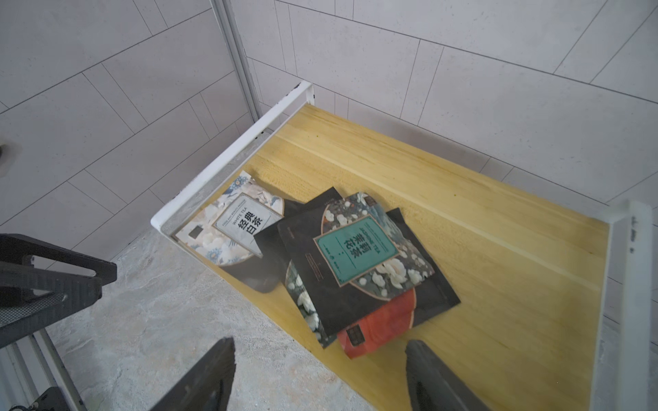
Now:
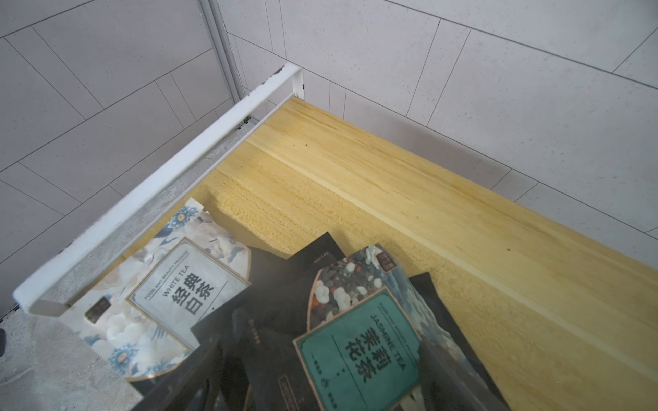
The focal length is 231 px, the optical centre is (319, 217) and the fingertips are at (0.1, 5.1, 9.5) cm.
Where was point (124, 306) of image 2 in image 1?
[211, 229]
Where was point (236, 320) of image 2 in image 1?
[279, 227]
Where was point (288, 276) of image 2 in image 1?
[308, 207]
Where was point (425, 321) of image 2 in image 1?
[393, 231]
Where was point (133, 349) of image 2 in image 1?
[218, 251]
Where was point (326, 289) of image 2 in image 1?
[332, 215]
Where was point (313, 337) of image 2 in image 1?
[324, 237]
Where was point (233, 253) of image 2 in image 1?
[273, 200]
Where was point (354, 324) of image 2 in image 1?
[349, 232]
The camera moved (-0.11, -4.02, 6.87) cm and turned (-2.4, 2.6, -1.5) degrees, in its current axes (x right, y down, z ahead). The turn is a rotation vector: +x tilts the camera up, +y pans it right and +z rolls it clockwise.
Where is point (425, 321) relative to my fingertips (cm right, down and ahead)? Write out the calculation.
Match in image 1: (393, 231)
Lens distortion: small
Corrected for the turn = (393, 231) rotated by (2.4, -2.6, 1.5) degrees = (381, 223)
Shift in y = 223 - 321 = -98 px
Pixels from centre = 223 - 217 = 6 px
Depth = (focal length · move down - pixels from centre · move ahead) / shift = (231 · (-4.02) - 6 · 6.87) / (-98) = (-928.62 - 41.22) / (-98) = -969.84 / (-98) = 9.9 cm
Right of the camera ≈ 4.6 cm
Down from the camera ≈ 4.1 cm
From the fingertips = (right, down, depth) - fingertips = (4.6, 4.1, 9.9) - (0.1, 5.1, 9.5) = (4.5, -1.0, 0.4) cm
Is that point where the fingertips would close? maybe
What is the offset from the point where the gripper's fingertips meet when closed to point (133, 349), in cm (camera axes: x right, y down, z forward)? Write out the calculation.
Match in image 1: (218, 251)
Lens distortion: small
Corrected for the turn = (218, 251) rotated by (2.4, -2.6, 1.5) degrees = (205, 239)
Shift in y = 239 - 349 = -110 px
Pixels from centre = 239 - 217 = 22 px
Depth = (focal length · move down - pixels from centre · move ahead) / shift = (231 · (-4.02) - 22 · 6.87) / (-110) = (-928.62 - 151.14) / (-110) = -1079.76 / (-110) = 9.8 cm
Right of the camera ≈ -7.9 cm
Down from the camera ≈ 5.2 cm
From the fingertips = (right, down, depth) - fingertips = (-7.9, 5.2, 9.8) - (0.1, 5.1, 9.5) = (-8.0, 0.1, 0.3) cm
Is that point where the fingertips would close? no
